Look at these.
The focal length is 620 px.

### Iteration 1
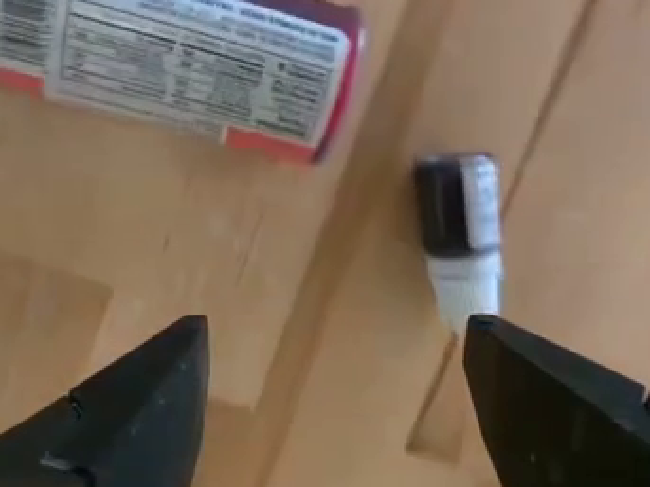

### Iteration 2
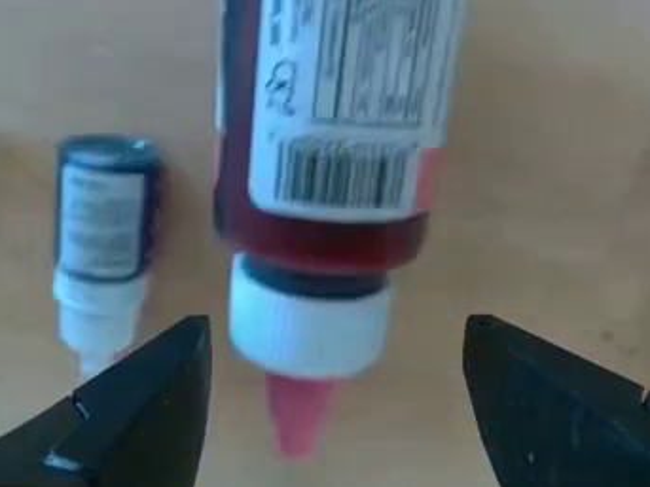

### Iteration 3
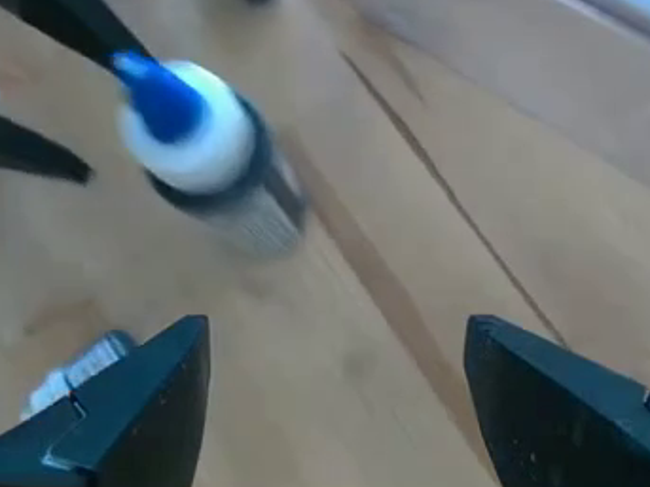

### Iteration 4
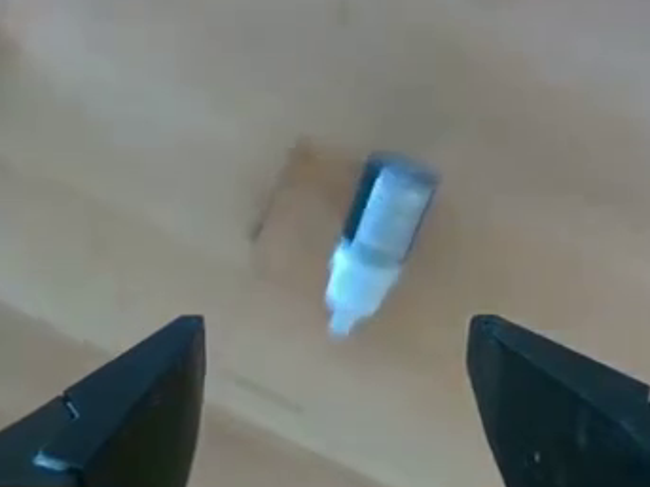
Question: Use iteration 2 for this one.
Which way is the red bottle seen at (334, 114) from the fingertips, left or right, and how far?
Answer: 0.5 cm to the left

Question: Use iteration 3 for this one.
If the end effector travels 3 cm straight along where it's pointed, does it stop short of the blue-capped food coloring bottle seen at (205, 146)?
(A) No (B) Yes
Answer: (B) Yes

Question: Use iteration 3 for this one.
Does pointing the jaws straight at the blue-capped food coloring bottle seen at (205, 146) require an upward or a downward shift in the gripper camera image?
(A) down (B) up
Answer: (B) up

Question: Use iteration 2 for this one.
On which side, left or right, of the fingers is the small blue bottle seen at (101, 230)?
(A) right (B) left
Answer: (B) left

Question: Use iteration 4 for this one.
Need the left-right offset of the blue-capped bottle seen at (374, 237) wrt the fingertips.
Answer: 1.0 cm to the right

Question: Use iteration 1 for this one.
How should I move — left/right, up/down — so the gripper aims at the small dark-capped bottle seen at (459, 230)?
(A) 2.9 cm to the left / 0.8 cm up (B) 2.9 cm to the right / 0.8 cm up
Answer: (B) 2.9 cm to the right / 0.8 cm up

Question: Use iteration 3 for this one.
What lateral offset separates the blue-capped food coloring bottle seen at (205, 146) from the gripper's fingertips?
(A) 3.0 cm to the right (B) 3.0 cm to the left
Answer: (B) 3.0 cm to the left

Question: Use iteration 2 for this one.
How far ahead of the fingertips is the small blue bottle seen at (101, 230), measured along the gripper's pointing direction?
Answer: 0.7 cm

